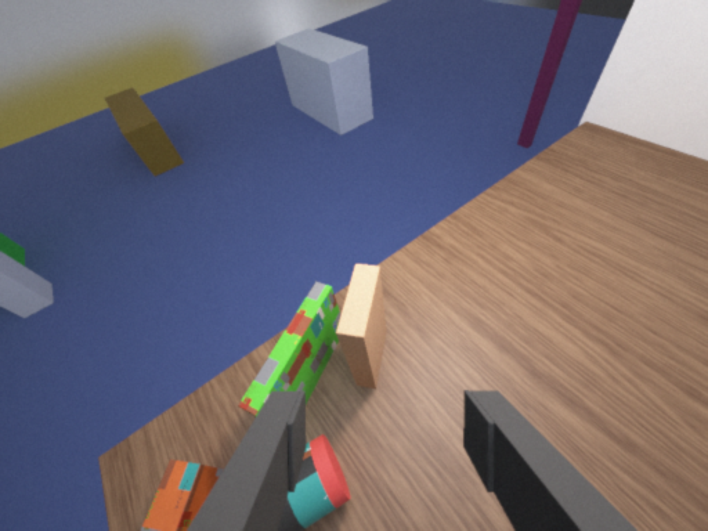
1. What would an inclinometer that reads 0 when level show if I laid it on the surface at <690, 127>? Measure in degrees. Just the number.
90
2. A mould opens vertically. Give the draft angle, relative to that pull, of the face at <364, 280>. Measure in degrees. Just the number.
90
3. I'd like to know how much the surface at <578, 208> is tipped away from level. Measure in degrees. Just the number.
0
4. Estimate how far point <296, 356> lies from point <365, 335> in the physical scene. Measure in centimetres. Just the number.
9.7
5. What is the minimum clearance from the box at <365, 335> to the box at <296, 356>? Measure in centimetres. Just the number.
3.5
